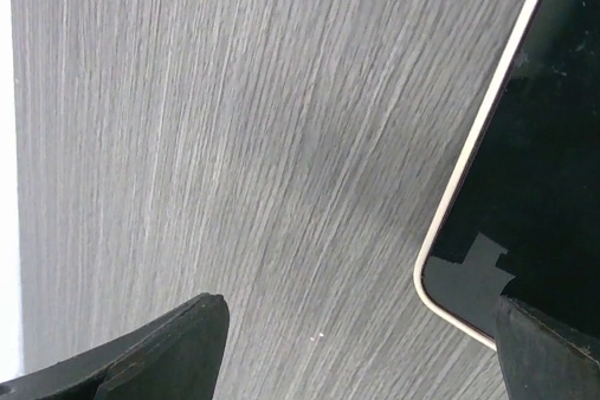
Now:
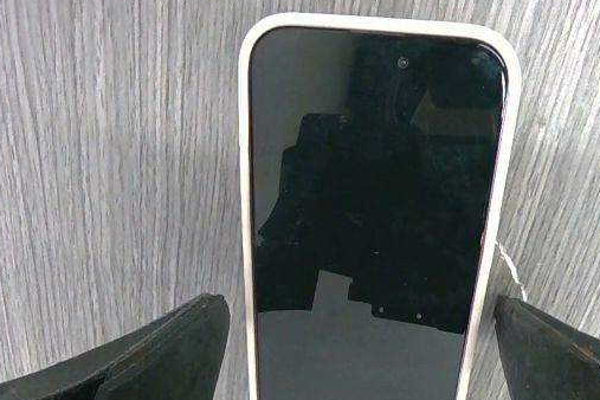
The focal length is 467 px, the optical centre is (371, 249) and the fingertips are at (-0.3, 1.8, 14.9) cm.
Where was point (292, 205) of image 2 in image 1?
[584, 24]
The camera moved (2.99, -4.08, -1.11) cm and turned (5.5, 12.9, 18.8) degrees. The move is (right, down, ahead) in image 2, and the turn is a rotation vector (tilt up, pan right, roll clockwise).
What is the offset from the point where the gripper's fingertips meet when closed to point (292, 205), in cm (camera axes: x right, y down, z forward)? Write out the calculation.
In image 1: (584, 24)
Lens distortion: small
Corrected for the turn = (584, 24) rotated by (-5.5, -12.9, -18.8) degrees = (396, 52)
Parallax in y = 52 - 205 = -153 px
Pixels from centre = 52 - 249 = -197 px
Depth = (focal length * move down - pixels from centre * move ahead) / parallax = (467 * (-4.08) - (-197) * (-1.11)) / (-153) = (-1905.36 - 218.67) / (-153) = -2124.03 / (-153) = 13.9 cm
Right of the camera = (x - centre x) * depth / focal length = (292 - 371) * 13.9 / 467 = -2.4 cm
Down from the camera = (y - centre y) * depth / focal length = (205 - 249) * 13.9 / 467 = -1.3 cm
From the fingertips = (right, down, depth) - fingertips = (-2.4, -1.3, 13.9) - (-0.3, 1.8, 14.9) = (-2.1, -3.1, -1.0) cm
If I closed now, would that point be between the fingertips? no
